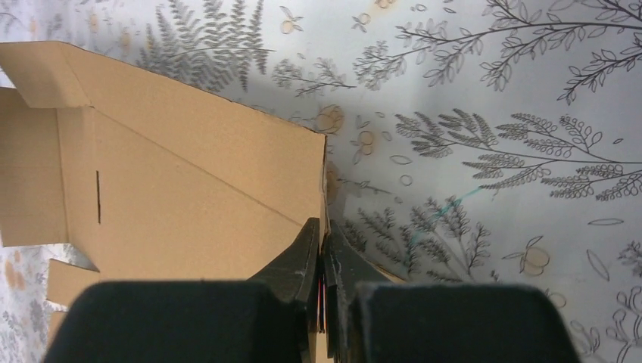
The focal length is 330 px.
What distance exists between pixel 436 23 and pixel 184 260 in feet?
0.789

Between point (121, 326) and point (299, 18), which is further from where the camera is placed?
point (299, 18)

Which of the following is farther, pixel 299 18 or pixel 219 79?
pixel 219 79

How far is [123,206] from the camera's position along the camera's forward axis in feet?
0.977

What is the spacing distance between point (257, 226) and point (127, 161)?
15.2 cm

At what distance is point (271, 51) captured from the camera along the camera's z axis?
21.1cm

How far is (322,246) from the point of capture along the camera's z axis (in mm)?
110

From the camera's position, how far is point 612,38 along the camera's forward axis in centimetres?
12.7

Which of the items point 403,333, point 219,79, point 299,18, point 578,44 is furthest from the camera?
point 219,79

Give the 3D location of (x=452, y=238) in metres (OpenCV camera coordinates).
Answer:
(0.065, 0.027, 0.166)

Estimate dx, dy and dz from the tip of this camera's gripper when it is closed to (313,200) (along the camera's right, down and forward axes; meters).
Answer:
(-0.005, -0.011, 0.021)

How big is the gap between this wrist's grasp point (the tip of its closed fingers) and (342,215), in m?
0.049

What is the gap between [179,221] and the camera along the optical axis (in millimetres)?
255

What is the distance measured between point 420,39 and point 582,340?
0.158 meters

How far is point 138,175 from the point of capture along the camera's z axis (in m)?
0.274

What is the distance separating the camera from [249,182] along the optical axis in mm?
201

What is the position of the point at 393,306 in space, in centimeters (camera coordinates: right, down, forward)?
(0.7, 1.2, 3.2)

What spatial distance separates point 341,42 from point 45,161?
13.57 inches

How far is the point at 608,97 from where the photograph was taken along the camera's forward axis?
12.9cm

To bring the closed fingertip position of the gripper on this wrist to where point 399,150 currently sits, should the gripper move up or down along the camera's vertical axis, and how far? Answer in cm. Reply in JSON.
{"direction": "up", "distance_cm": 3.7}

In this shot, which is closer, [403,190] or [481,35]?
[481,35]

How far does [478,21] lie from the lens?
0.492ft

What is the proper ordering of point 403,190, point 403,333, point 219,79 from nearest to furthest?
point 403,333, point 403,190, point 219,79

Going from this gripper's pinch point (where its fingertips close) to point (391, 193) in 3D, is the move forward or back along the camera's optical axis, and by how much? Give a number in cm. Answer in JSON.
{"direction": "forward", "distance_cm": 3.1}

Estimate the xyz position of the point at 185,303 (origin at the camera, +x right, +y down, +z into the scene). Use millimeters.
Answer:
(-14, 12, 32)

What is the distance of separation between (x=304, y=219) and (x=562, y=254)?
0.123 m

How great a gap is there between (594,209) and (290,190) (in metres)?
0.139
